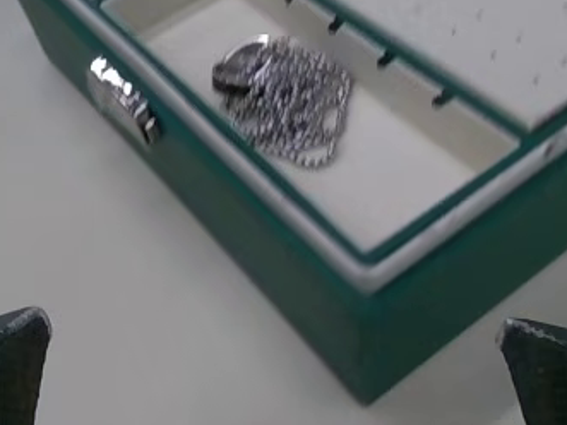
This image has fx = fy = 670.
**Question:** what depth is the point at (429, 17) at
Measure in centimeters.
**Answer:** 20

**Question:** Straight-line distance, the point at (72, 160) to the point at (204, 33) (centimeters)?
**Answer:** 8

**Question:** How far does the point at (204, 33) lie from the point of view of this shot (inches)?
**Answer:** 9

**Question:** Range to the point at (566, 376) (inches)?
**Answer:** 3

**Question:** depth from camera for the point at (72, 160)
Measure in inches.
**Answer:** 11

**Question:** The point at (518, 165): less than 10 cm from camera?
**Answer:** no

